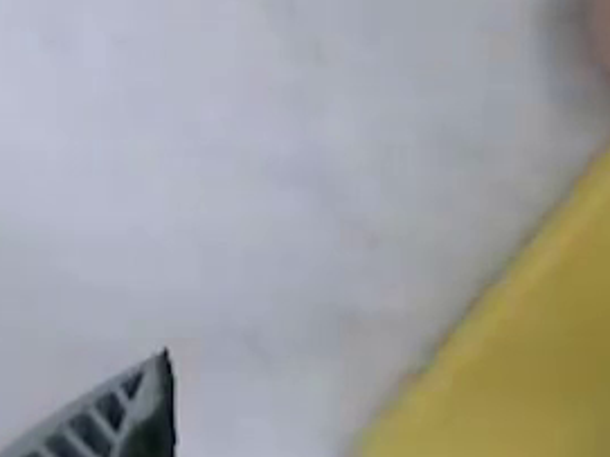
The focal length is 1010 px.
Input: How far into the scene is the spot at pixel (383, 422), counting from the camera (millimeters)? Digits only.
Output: 144
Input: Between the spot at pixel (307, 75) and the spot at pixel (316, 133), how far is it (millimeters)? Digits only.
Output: 8
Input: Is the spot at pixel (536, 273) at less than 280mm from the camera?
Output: yes
